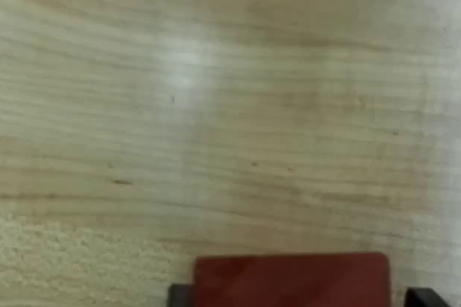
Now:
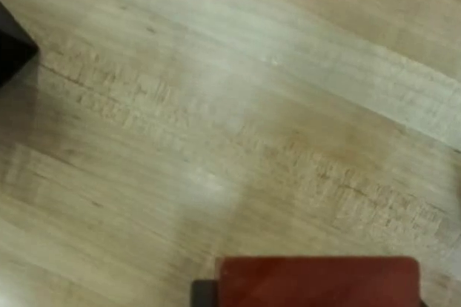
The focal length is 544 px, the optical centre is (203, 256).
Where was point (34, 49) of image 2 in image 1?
out of view
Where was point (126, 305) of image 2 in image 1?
out of view
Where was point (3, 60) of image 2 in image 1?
out of view
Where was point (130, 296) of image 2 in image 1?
out of view
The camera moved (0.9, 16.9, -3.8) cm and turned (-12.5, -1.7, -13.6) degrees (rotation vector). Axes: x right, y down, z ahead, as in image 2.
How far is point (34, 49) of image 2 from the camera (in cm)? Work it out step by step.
In image 1: out of view, so can't triangulate
Estimated depth ≈ 24.5 cm
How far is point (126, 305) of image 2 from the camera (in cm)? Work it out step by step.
In image 1: out of view, so can't triangulate
Estimated depth ≈ 27.2 cm
